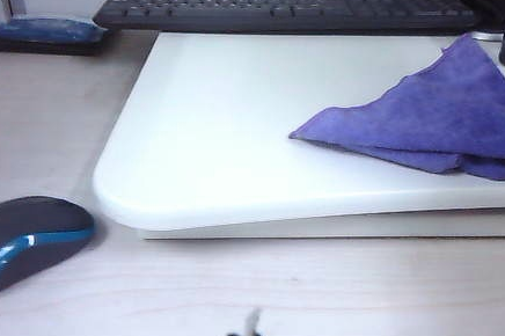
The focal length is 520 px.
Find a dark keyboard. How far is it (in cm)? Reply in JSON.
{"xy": [174, 9], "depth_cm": 61.5}
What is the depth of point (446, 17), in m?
0.624
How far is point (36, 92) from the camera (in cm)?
57.5
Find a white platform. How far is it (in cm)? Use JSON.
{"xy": [199, 154], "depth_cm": 37.8}
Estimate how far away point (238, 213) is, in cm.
33.5
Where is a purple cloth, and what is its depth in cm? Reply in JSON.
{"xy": [454, 116], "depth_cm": 37.2}
